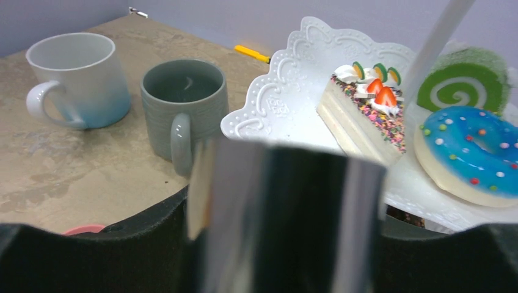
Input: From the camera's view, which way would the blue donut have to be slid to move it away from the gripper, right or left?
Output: right
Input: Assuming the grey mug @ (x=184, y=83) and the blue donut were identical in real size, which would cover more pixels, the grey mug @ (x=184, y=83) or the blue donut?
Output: the blue donut
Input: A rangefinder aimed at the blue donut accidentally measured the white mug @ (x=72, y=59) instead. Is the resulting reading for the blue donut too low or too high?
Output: too high
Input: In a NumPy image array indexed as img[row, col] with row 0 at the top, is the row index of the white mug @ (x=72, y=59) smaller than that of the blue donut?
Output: yes
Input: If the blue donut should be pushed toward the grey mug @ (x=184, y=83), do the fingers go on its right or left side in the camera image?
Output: right
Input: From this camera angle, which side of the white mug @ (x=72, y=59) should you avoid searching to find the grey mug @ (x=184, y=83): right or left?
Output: left
